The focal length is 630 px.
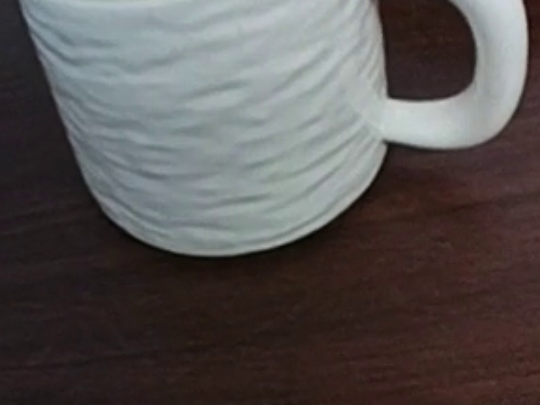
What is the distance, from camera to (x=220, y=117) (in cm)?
14.0

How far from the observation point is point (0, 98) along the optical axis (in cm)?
24.5

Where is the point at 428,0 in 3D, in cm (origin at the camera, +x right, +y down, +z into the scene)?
(6.6, -8.2, 24.6)

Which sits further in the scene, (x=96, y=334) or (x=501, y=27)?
(x=96, y=334)

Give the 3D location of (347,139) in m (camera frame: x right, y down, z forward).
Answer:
(0.020, -0.016, 0.163)

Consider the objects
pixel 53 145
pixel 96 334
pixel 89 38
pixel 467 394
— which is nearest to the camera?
pixel 89 38

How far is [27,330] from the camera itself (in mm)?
174

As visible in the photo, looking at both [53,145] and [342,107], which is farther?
[53,145]

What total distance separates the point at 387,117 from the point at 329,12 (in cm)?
5.0

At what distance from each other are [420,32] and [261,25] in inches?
4.93

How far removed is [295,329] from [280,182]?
0.039m

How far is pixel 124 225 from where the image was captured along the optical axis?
0.599 ft

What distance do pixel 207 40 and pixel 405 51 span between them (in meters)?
0.122

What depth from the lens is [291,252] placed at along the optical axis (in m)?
0.180

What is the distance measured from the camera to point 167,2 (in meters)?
0.120

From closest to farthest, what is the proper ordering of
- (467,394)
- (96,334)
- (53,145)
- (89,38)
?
1. (89,38)
2. (467,394)
3. (96,334)
4. (53,145)

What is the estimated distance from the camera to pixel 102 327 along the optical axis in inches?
6.77

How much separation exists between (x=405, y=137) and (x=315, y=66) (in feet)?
0.158

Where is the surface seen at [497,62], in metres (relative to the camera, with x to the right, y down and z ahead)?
(0.058, -0.035, 0.150)

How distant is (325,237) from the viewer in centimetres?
18.2

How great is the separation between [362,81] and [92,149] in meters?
0.072

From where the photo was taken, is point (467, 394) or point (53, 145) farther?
point (53, 145)

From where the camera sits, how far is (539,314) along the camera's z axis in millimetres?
158
